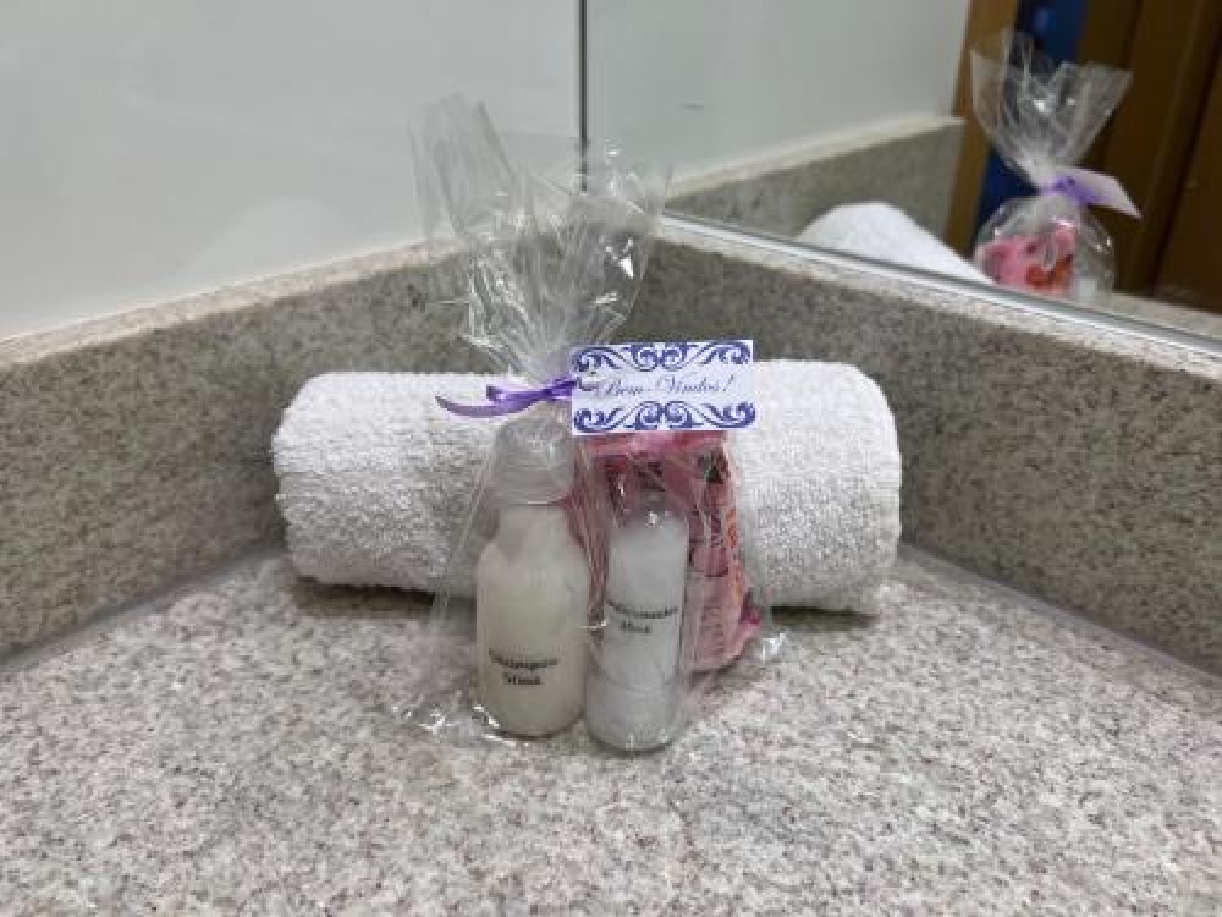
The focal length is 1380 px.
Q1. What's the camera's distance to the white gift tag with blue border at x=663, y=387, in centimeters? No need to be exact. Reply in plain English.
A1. Roughly 45 centimetres from the viewpoint.

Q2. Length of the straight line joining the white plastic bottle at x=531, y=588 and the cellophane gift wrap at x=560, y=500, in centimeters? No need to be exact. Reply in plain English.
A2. approx 3 centimetres

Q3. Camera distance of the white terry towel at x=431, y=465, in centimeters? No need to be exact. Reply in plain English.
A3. 51 centimetres from the camera.

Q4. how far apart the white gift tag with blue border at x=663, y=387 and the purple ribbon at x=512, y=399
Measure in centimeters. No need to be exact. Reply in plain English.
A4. Around 5 centimetres, point to point.

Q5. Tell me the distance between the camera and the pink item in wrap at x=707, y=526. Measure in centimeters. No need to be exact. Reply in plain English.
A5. Roughly 47 centimetres from the viewpoint.

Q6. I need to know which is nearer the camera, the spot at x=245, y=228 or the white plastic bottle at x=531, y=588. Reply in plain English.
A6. The white plastic bottle at x=531, y=588 is in front.

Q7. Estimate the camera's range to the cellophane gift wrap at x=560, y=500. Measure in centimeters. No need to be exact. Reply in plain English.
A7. I'd estimate 46 centimetres.

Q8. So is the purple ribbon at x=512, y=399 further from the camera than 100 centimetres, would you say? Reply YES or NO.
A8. NO

